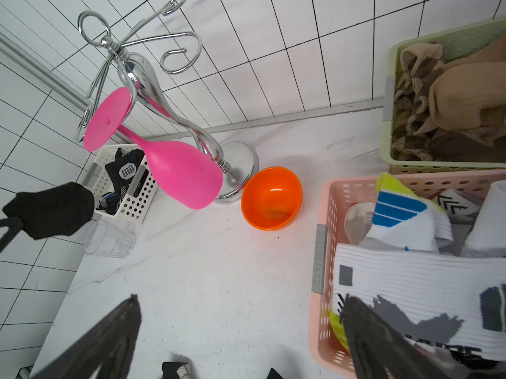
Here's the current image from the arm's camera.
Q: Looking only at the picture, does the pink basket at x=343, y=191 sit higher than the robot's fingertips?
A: Yes.
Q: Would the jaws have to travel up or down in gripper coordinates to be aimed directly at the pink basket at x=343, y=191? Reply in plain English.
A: The gripper should go down.
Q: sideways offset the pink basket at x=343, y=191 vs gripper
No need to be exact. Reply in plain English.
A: Roughly 15 centimetres right.
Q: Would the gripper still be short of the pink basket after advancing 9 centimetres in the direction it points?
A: yes
